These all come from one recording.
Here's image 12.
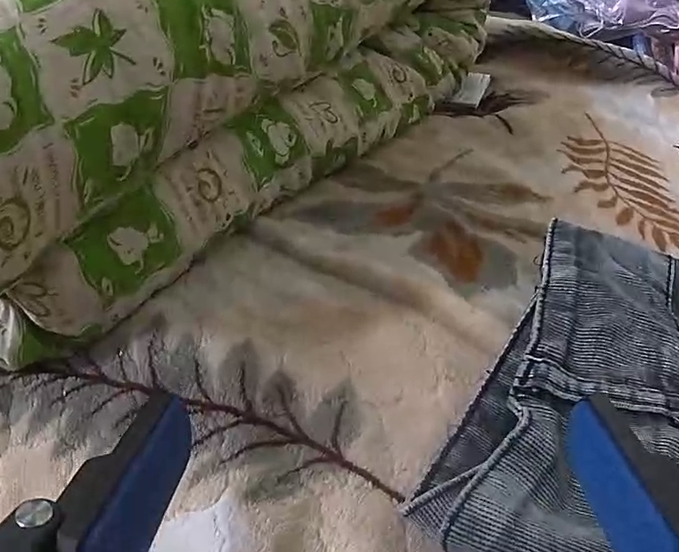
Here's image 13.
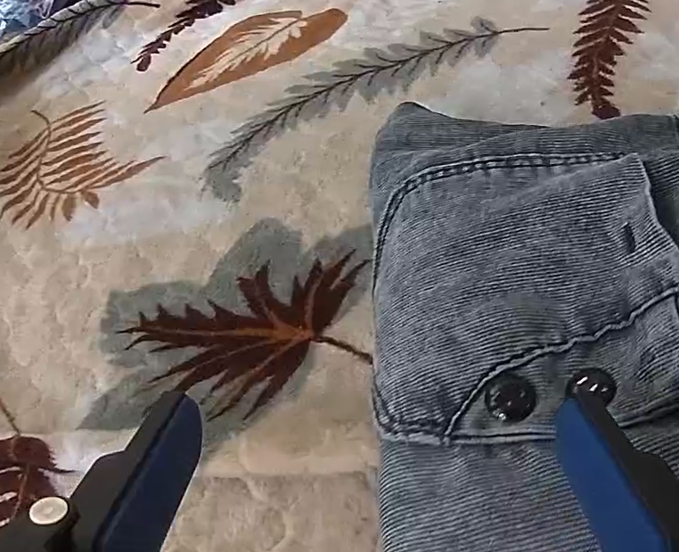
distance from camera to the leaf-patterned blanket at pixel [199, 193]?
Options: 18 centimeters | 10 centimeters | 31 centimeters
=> 31 centimeters
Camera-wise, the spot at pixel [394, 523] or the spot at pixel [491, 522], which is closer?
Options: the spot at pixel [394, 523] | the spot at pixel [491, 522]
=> the spot at pixel [491, 522]
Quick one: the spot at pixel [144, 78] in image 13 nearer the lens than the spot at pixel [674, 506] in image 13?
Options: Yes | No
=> No
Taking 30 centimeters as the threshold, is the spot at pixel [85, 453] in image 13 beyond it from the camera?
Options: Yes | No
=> No
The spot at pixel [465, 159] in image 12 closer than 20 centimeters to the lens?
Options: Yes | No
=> No
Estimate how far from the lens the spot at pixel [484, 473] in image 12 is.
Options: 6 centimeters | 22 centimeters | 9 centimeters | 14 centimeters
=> 14 centimeters
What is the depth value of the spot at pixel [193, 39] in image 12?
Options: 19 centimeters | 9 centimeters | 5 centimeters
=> 19 centimeters
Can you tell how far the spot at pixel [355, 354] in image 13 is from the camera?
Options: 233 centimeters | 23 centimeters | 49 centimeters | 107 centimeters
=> 23 centimeters
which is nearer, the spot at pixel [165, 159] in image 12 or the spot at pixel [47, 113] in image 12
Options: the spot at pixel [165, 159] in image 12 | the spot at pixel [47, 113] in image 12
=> the spot at pixel [47, 113] in image 12
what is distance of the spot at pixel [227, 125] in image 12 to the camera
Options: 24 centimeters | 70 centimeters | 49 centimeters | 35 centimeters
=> 24 centimeters
